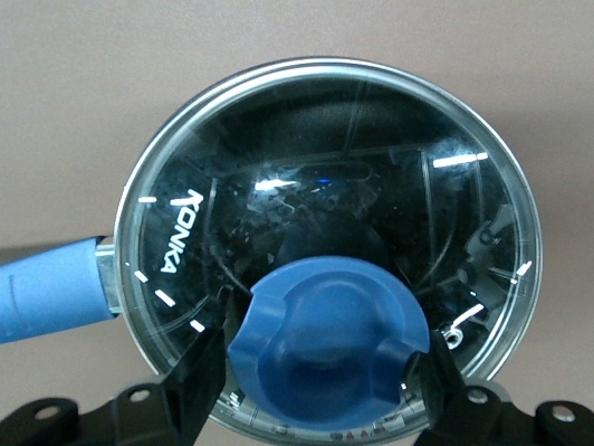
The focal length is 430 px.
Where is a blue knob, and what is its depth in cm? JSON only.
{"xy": [325, 339], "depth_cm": 13.7}
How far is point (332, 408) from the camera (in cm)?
13.7
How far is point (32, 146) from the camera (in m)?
0.24
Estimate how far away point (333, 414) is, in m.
0.14
